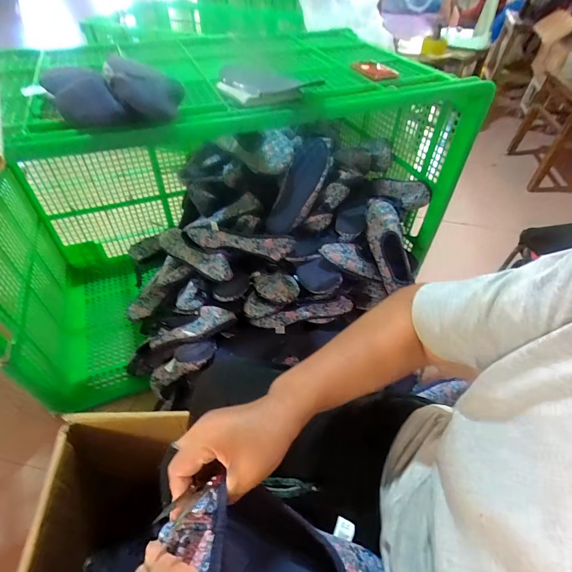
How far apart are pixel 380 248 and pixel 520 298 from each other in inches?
22.92

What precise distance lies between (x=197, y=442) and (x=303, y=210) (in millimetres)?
702

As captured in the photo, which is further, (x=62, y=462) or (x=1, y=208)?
(x=1, y=208)

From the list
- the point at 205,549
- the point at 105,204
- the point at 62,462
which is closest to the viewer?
the point at 205,549

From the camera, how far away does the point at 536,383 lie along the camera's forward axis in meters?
0.255

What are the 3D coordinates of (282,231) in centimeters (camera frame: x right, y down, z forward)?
(-1.1, -15.1, 96.4)

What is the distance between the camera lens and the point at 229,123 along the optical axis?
0.592 meters

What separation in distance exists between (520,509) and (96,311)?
3.756 ft

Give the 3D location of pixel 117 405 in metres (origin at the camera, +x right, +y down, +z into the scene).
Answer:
(-0.422, 0.300, 0.869)

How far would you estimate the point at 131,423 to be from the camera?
584 millimetres

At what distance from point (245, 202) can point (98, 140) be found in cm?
54.9

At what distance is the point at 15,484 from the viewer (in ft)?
2.542

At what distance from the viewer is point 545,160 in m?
1.511

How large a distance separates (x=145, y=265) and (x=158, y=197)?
0.756 feet

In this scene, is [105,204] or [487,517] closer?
[487,517]

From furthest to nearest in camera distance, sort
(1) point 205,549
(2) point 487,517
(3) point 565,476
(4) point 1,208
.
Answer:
(4) point 1,208, (1) point 205,549, (2) point 487,517, (3) point 565,476

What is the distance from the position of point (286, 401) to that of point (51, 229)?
107.0cm

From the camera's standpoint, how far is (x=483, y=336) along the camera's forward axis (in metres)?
0.313

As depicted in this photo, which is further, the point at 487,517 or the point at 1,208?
the point at 1,208

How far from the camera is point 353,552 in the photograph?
0.342 m

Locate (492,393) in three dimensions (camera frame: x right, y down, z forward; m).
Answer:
(0.173, 0.090, 0.292)

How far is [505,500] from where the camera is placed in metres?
0.244

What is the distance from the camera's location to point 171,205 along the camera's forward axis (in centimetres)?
117.8
